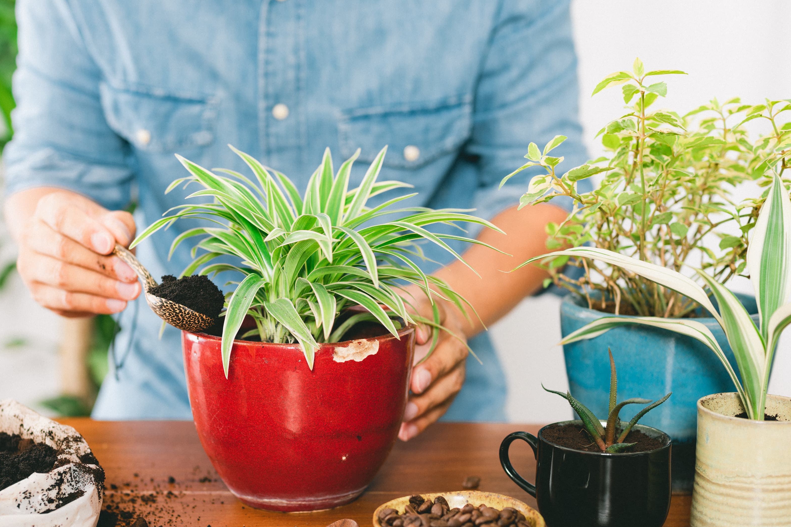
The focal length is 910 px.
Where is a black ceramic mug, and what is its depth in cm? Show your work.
Location: (598, 489)
Endpoints: (502, 466), (670, 504)
Span in the image = sqrt((670 - 502)^2 + (504 - 466)^2) = 172 px
Actual span: about 12.0 cm
Depth = focal length * actual span / span in the image = 910 * 12.0 / 172 = 63.5 cm
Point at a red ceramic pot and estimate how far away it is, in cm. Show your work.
Location: (298, 416)
Endpoints: (196, 422), (403, 408)
Span in the image = sqrt((403 - 196)^2 + (422 - 408)^2) = 207 px
Actual span: about 15.4 cm
Depth = focal length * actual span / span in the image = 910 * 15.4 / 207 = 67.7 cm
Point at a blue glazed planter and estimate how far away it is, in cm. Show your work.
Location: (649, 374)
Endpoints: (561, 324), (697, 403)
Span in the image = sqrt((697 - 561)^2 + (403 - 324)^2) = 157 px
Actual span: about 12.3 cm
Depth = focal length * actual span / span in the image = 910 * 12.3 / 157 = 71.3 cm
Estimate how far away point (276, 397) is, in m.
0.663
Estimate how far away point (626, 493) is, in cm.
62.2
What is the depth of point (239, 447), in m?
0.687
